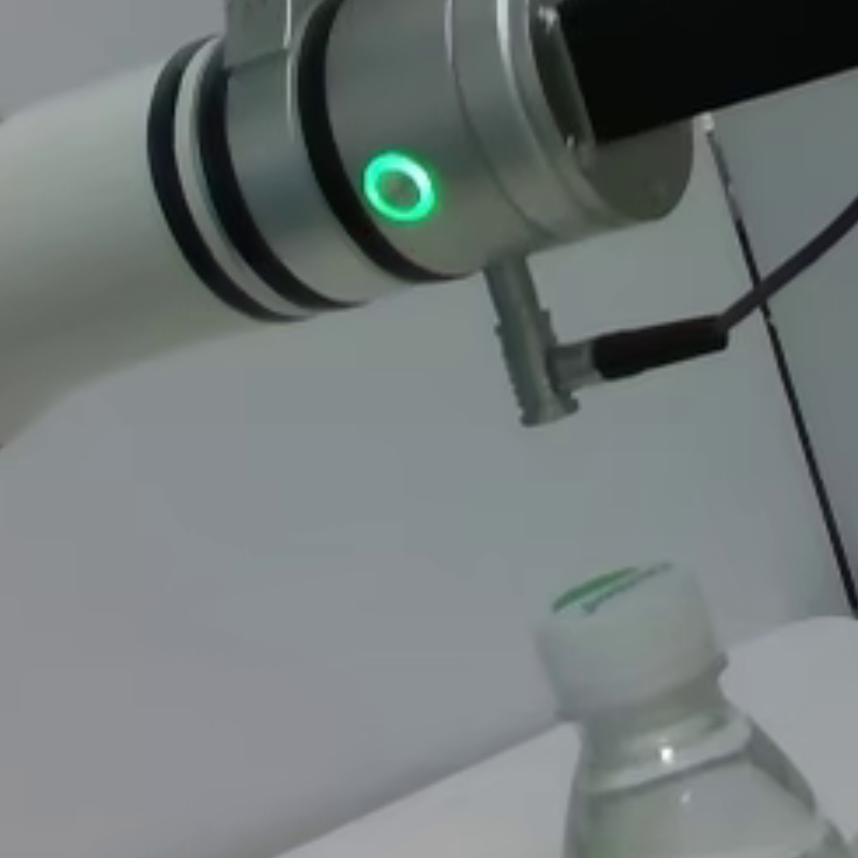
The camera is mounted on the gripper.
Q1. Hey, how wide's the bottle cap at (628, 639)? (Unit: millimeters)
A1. About 31 millimeters across.

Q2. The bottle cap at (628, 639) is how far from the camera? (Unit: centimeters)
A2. Depth: 38.3 centimeters.

